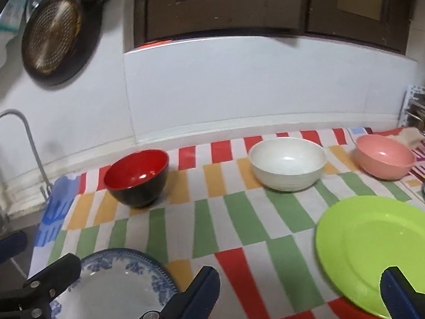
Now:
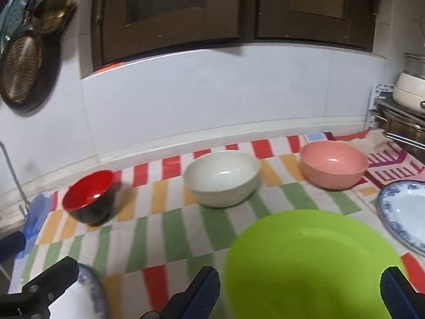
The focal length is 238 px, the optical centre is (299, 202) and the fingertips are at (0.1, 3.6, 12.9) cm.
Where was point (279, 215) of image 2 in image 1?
[348, 200]
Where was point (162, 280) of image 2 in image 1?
[242, 262]
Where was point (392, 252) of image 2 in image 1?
out of view
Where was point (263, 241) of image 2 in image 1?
[342, 223]
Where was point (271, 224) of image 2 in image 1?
[346, 208]
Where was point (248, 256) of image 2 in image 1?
[330, 238]
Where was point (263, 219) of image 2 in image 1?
[336, 204]
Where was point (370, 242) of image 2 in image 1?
out of view
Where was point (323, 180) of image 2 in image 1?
[378, 170]
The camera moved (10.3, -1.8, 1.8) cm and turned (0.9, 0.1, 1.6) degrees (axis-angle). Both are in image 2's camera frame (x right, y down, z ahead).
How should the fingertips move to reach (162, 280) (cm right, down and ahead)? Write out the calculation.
Same point in image 1: (242, 262)
Lens distortion: too large to triangulate
Depth ≈ 24.4 cm
Right of the camera ≈ -16.8 cm
Down from the camera ≈ 9.5 cm
From the fingertips = (right, down, depth) − fingertips = (-16.8, 9.5, 24.4) − (0.1, 3.6, 12.9) = (-16.9, 5.9, 11.5) cm
Between the fingers? no
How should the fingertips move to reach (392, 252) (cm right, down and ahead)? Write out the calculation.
Same point in image 1: out of view, so can't triangulate
Depth ≈ 28.6 cm
Right of the camera ≈ 11.9 cm
Down from the camera ≈ 6.4 cm
From the fingertips = (right, down, depth) − fingertips = (11.9, 6.4, 28.6) − (0.1, 3.6, 12.9) = (11.8, 2.8, 15.7) cm
Between the fingers? no
